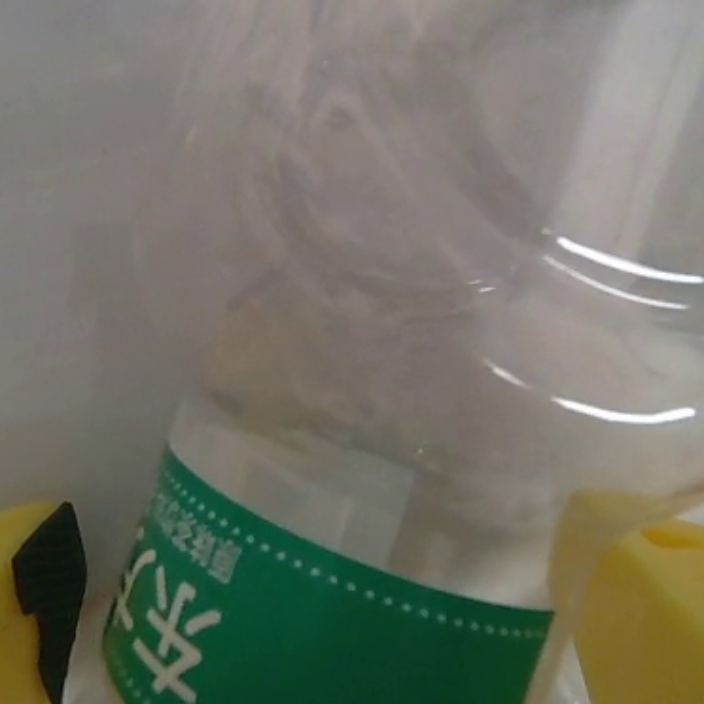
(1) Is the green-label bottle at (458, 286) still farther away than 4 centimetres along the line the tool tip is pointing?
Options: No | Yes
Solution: No
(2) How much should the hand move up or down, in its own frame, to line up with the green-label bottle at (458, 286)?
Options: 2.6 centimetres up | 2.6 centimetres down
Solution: 2.6 centimetres up
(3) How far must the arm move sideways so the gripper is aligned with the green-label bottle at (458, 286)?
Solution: 1.8 centimetres to the right
